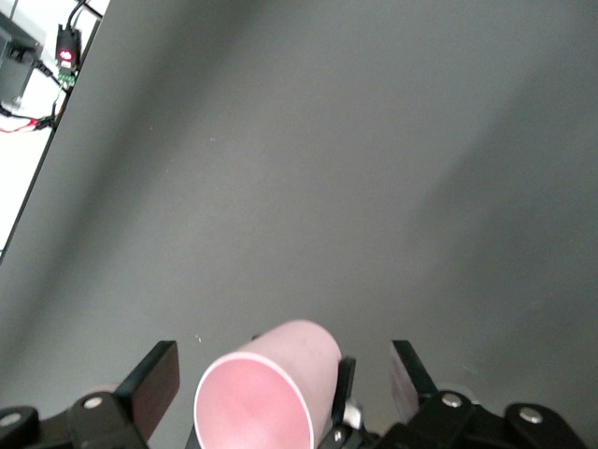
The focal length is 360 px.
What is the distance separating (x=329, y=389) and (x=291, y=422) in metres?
0.040

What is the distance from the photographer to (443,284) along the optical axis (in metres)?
0.608

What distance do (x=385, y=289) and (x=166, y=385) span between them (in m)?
0.529

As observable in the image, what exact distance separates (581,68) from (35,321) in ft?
3.579

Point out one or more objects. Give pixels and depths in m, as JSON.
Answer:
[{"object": "cup", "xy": [271, 402], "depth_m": 0.228}]

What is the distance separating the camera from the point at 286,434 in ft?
0.735

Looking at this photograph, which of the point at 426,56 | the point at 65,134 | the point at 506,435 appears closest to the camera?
the point at 506,435

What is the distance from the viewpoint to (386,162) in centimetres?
56.3

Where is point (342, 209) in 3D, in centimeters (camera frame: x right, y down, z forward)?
(6.7, -2.8, 59.7)

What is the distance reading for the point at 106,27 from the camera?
56.9 centimetres

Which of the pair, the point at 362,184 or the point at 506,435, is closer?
the point at 506,435

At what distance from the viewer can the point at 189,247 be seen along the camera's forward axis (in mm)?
665

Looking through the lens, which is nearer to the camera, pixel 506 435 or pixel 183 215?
pixel 506 435

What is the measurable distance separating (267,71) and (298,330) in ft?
1.459

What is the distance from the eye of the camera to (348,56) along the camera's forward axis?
20.71 inches

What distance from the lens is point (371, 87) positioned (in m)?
0.534

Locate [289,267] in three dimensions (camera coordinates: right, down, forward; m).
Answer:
(-0.022, 0.073, 0.644)

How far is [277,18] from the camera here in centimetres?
52.6
